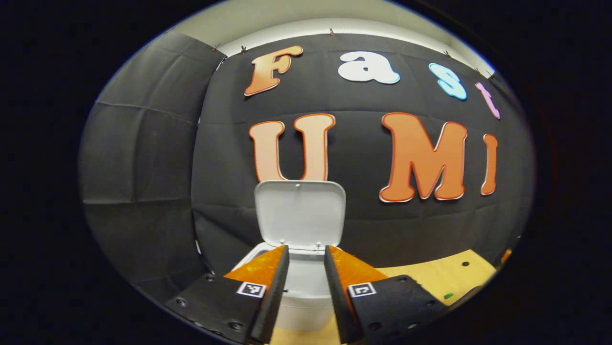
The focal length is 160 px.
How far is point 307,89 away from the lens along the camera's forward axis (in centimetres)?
54.2

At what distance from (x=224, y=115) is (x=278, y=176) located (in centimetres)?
45.4

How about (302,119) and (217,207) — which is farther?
(217,207)

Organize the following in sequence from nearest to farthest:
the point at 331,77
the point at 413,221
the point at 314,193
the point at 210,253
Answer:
the point at 314,193, the point at 413,221, the point at 331,77, the point at 210,253

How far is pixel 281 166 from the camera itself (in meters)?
0.584

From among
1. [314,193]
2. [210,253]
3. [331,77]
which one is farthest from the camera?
[210,253]

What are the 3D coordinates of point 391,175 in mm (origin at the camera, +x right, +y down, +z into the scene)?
(285, 3, 449)

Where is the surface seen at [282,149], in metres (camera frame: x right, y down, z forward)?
(-0.086, -0.109, 0.576)

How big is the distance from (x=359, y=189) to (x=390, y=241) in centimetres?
27.3

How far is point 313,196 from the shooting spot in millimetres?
362

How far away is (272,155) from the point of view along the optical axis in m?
0.589

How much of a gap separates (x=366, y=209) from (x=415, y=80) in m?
0.640

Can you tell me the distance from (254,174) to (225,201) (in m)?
0.199

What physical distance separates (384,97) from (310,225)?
55.5 cm

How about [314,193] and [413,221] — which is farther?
[413,221]

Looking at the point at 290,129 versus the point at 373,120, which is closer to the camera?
the point at 373,120

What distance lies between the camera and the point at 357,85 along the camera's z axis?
0.476m

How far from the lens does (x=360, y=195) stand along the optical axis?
1.619 ft

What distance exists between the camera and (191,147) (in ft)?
1.978

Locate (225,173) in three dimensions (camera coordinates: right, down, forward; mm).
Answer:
(-354, -5, 616)

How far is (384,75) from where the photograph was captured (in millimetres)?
438

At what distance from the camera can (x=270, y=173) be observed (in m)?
0.602

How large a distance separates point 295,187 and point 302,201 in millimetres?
43
